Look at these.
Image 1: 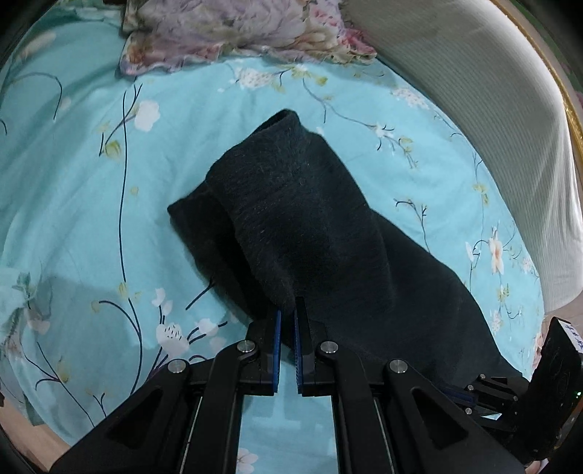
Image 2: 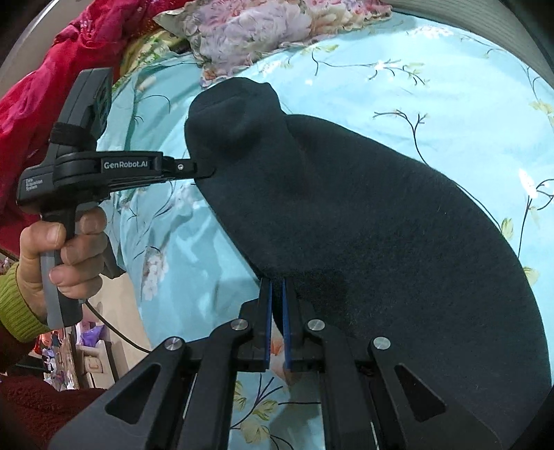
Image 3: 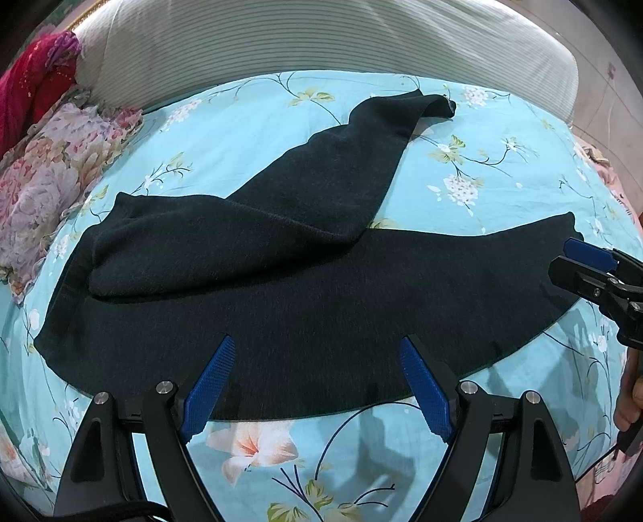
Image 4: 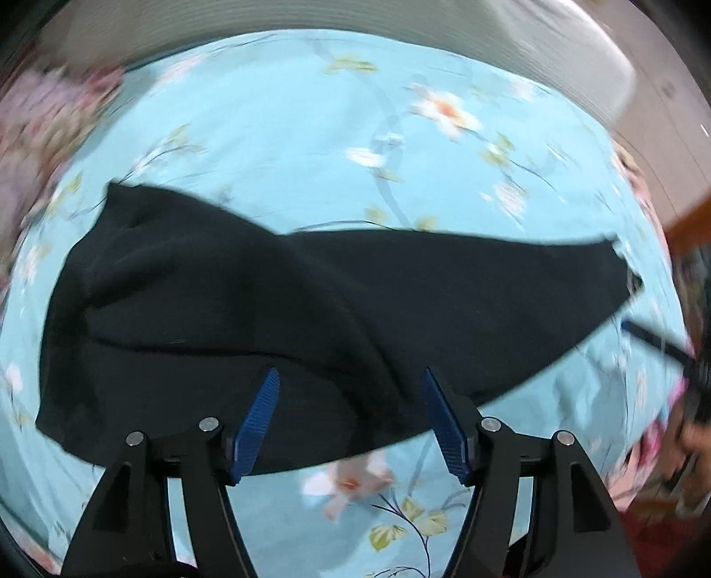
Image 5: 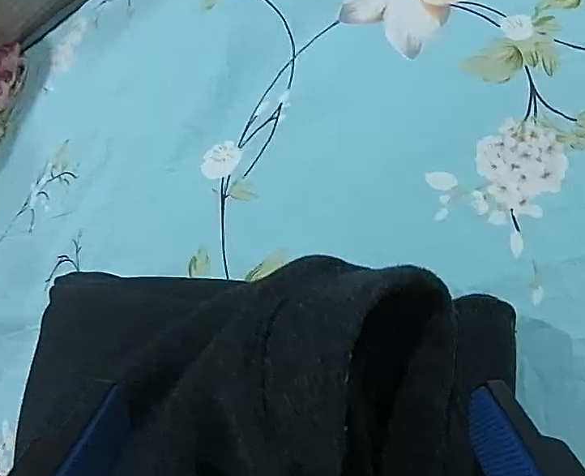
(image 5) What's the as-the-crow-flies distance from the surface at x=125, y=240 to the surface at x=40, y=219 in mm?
134 mm
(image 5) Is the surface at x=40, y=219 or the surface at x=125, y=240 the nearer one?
The surface at x=125, y=240
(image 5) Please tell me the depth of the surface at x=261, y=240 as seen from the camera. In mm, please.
259 mm
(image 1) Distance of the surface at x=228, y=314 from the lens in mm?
139 mm
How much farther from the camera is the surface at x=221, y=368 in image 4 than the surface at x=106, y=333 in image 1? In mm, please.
90 mm
